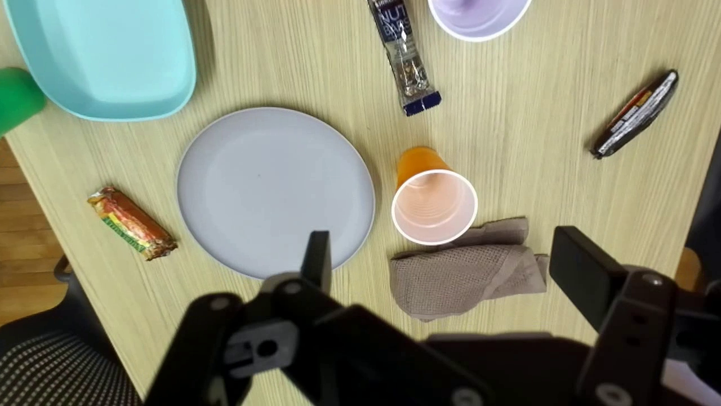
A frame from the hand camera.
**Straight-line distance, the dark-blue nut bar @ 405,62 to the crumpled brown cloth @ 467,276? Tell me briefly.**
Roughly 31.1 centimeters.

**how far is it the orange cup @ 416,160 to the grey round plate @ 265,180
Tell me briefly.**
It comes to 21.0 centimeters.

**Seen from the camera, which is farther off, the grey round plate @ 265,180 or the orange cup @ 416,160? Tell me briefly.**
The grey round plate is more distant.

